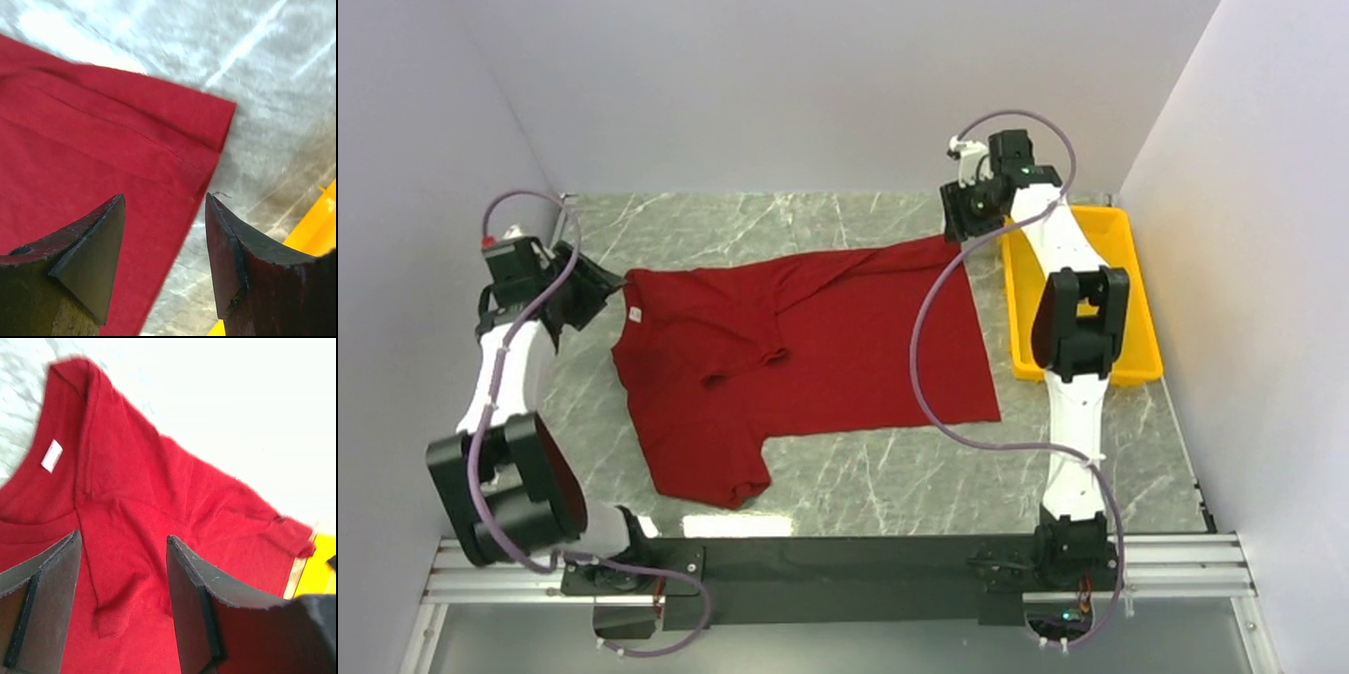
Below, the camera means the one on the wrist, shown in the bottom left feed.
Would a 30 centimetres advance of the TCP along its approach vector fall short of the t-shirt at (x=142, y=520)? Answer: nope
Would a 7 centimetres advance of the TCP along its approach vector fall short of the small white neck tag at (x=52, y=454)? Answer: yep
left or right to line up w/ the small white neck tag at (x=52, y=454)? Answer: left
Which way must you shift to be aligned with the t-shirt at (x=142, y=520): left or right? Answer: right
